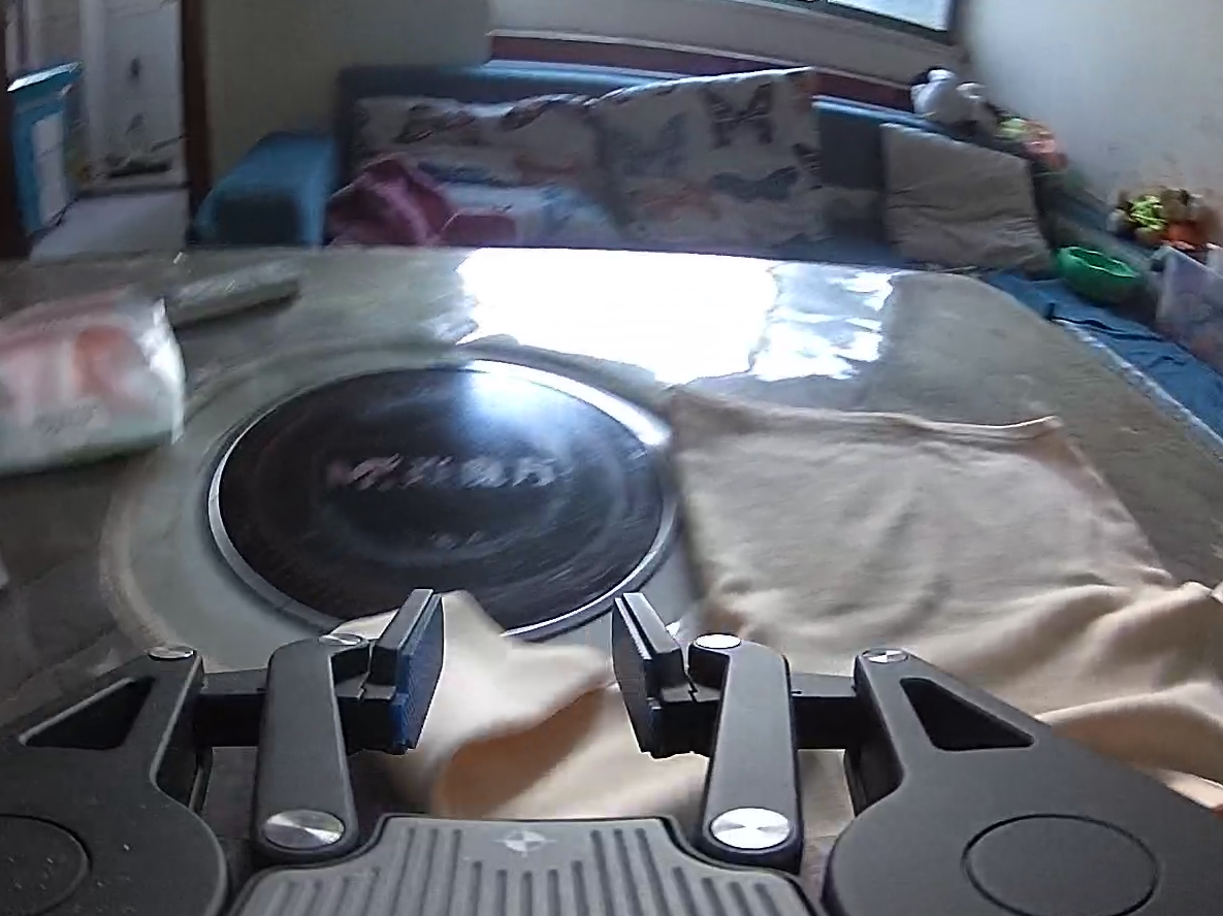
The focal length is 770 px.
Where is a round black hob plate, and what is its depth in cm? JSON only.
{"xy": [503, 482], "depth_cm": 38.7}
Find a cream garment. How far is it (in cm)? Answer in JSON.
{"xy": [973, 547], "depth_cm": 34.1}
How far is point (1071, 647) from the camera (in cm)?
27.5
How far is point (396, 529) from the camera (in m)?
0.35
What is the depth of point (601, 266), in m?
0.66
